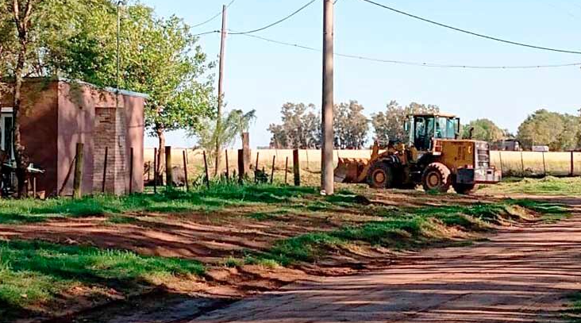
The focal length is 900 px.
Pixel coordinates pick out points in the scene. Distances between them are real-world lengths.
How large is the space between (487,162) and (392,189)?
13.7ft

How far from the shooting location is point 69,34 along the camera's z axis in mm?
25824

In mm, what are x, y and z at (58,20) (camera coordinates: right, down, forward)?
(-6290, -3829, 24492)

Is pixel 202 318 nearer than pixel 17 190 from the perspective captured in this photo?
Yes

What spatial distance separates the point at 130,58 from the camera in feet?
137

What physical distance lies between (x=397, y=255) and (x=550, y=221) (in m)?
9.85

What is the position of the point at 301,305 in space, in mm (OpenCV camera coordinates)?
(132, 1767, 11039)

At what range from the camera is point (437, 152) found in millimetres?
36634

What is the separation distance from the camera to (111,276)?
40.5 ft

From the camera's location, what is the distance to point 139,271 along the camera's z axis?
12.8 m

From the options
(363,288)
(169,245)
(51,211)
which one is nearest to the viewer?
(363,288)

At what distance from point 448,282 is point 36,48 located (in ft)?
53.6

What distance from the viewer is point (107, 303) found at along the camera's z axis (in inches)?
444

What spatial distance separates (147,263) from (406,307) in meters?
4.49

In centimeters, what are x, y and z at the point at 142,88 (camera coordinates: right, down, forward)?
(-703, -347, 4289)

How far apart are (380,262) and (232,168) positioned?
32.5 metres

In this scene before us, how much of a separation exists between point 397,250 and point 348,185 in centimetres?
1870

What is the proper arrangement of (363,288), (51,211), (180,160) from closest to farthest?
1. (363,288)
2. (51,211)
3. (180,160)

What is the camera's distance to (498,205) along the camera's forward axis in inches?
1111

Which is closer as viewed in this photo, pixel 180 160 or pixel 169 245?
pixel 169 245

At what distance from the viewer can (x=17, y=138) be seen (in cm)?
2495

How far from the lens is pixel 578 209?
30.5m

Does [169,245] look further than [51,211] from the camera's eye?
No
